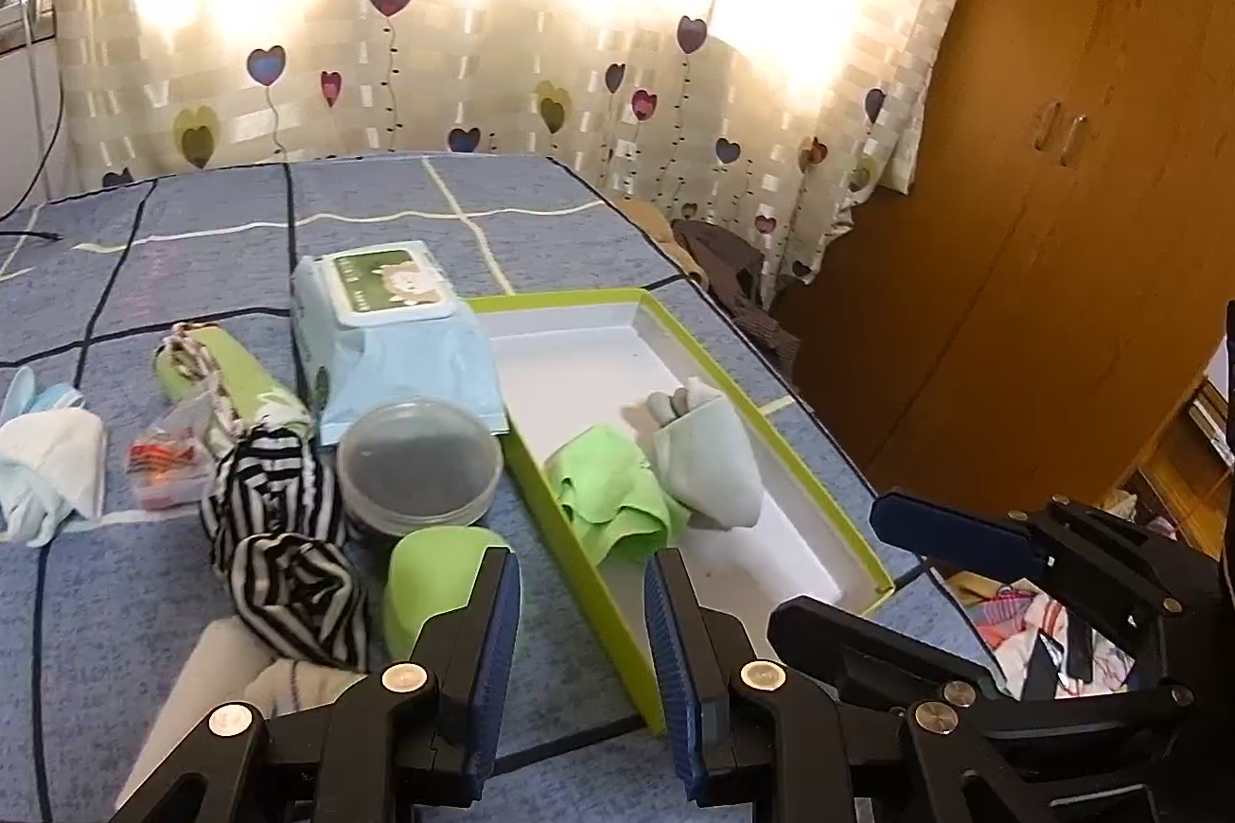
distance from the grey sock at pixel (x=709, y=451) to the green-rimmed white tray at pixel (x=770, y=446) = 6.4 centimeters
nearer item, the grey sock at pixel (x=709, y=451) vs the green plastic bottle = the green plastic bottle
deeper of the wet wipes pack and the beige sock at pixel (x=221, y=683) = the wet wipes pack
more remote of the green cloth and the striped sock at pixel (x=283, y=532) = the green cloth
